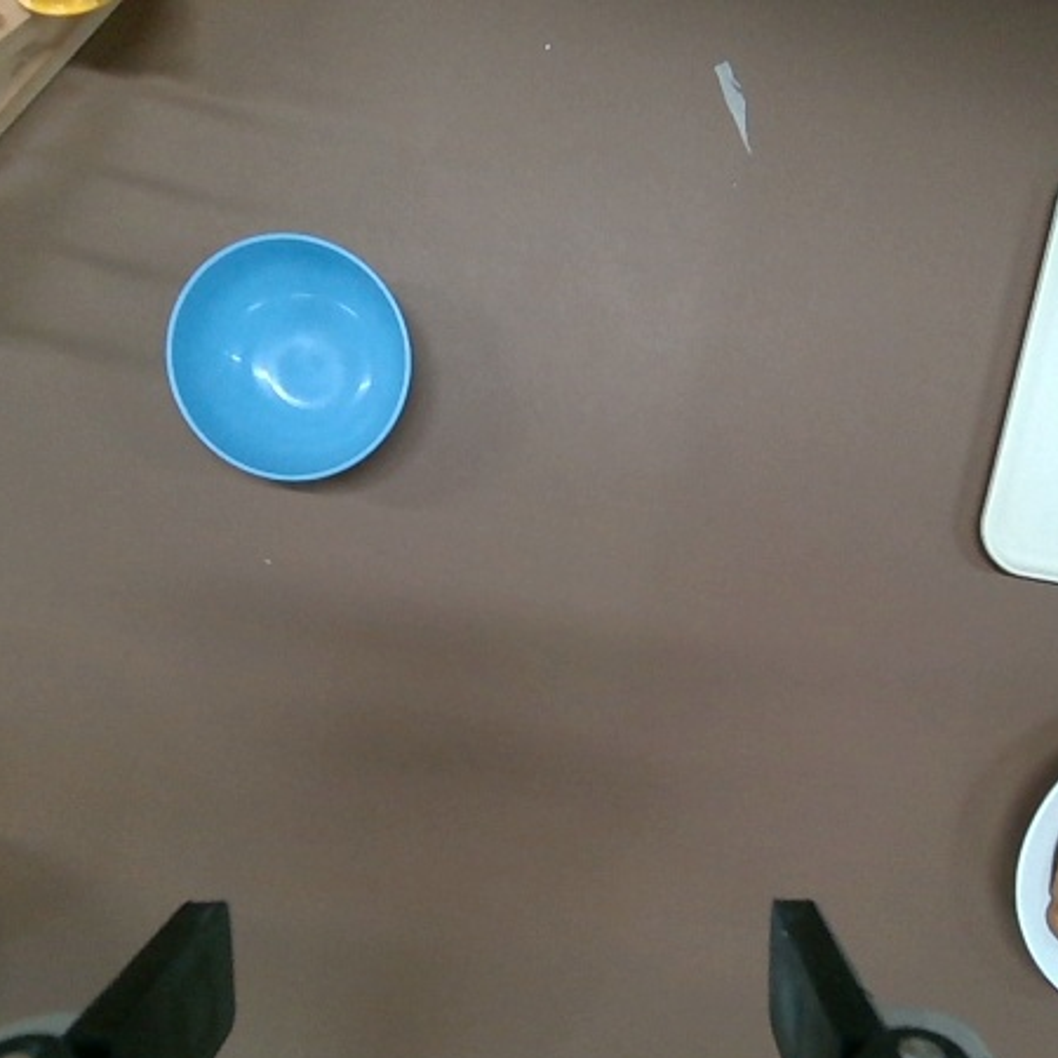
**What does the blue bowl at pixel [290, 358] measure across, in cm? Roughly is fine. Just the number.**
13

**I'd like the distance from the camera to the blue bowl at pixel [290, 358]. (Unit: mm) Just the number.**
537

